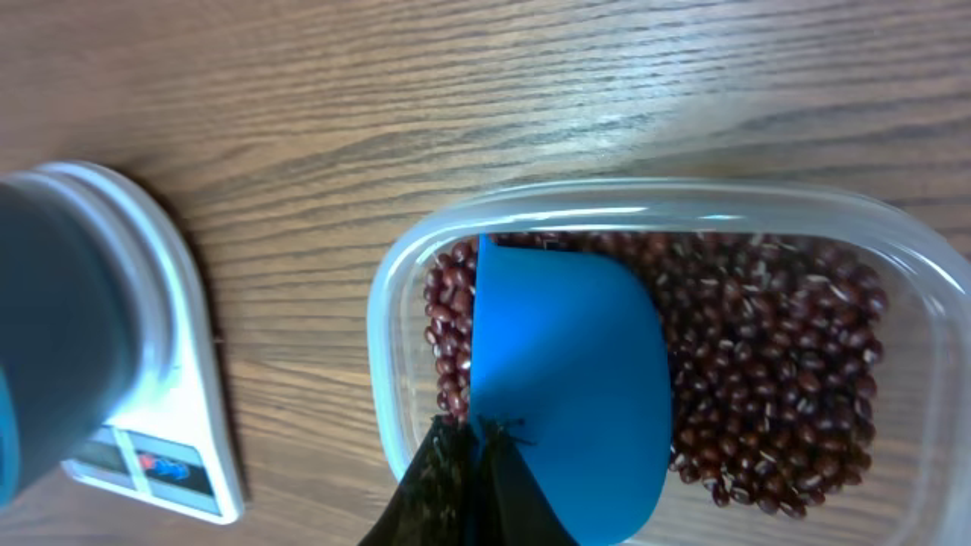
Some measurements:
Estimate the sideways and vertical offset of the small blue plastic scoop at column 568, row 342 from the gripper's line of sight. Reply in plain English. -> Adjust 2.0 cm to the right and 1.0 cm up.
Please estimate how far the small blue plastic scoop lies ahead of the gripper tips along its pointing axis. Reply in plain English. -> Still 2.4 cm.
